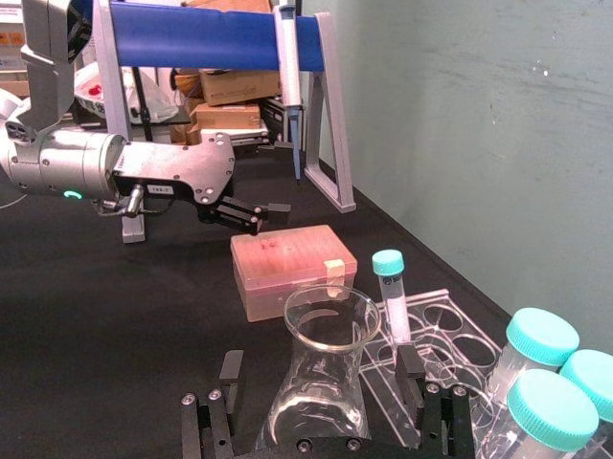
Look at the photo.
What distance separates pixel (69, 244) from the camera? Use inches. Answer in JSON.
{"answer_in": 18.5}
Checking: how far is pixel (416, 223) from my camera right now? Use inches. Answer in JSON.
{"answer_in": 43.8}
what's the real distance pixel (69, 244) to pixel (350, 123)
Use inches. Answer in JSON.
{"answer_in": 43.4}
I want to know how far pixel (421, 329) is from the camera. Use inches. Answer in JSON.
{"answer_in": 11.7}
